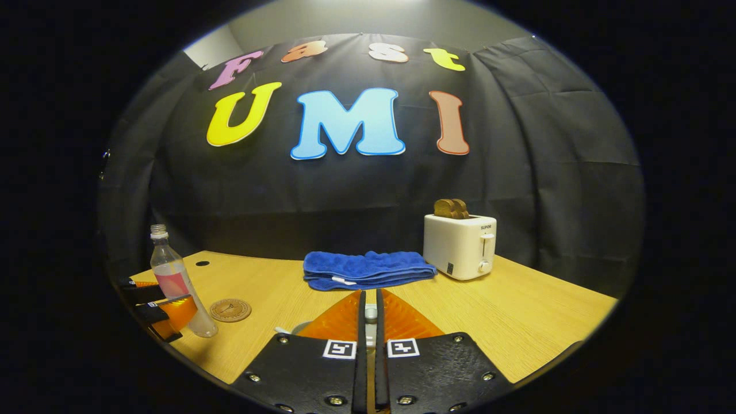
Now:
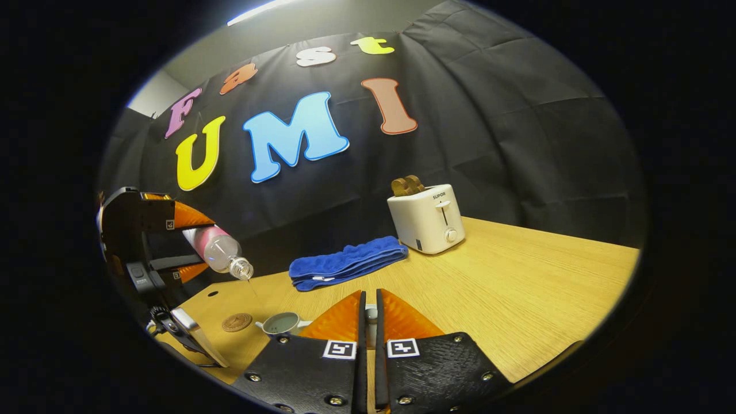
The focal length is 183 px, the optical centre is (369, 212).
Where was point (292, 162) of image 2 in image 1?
[341, 149]
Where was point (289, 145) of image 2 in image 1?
[342, 132]
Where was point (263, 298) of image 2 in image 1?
[266, 287]
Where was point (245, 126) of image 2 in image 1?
[300, 99]
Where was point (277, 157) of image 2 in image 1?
[326, 140]
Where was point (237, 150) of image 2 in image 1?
[284, 120]
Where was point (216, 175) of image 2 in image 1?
[252, 138]
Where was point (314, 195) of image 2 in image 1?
[352, 191]
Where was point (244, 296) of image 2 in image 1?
[242, 277]
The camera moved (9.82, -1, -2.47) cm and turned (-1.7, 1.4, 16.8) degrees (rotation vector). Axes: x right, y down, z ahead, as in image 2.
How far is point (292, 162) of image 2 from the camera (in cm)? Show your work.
In image 1: (341, 149)
Lens distortion: too large to triangulate
Depth by eye ≈ 59.1 cm
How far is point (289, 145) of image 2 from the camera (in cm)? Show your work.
In image 1: (342, 132)
Lens distortion: too large to triangulate
Depth by eye ≈ 58.8 cm
